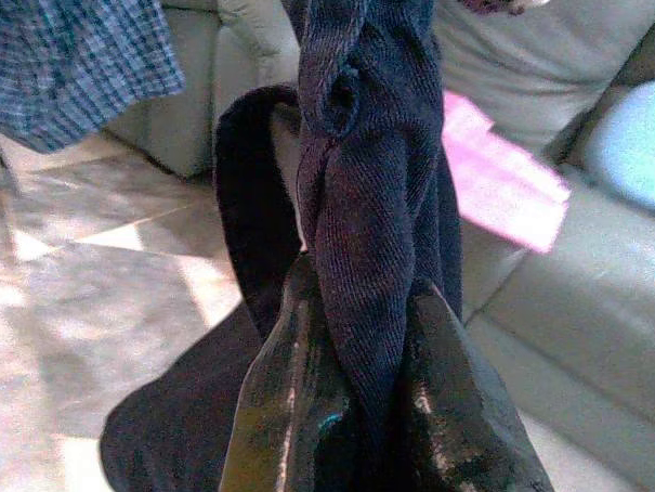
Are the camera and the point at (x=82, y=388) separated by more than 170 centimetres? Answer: no
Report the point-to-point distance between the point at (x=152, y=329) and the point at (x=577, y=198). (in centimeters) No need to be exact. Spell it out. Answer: ninety centimetres
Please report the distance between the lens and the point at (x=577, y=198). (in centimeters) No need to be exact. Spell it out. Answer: eighty-six centimetres
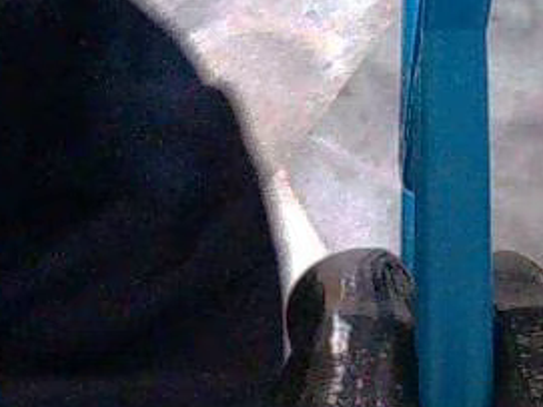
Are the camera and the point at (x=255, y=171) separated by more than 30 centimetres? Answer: no
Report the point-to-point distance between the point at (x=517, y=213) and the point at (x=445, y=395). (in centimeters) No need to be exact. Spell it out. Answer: seventy-three centimetres
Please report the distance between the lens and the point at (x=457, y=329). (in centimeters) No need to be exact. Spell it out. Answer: seven centimetres
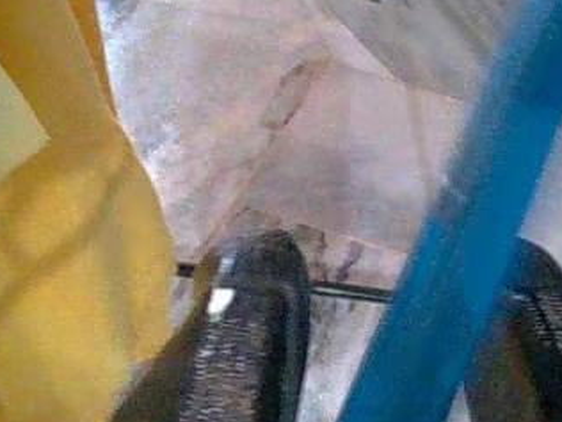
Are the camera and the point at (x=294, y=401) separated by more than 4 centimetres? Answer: yes
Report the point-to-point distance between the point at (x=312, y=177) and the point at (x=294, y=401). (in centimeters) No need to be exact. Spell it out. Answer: ninety centimetres
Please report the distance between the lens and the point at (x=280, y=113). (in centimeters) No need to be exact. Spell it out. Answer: one hundred two centimetres
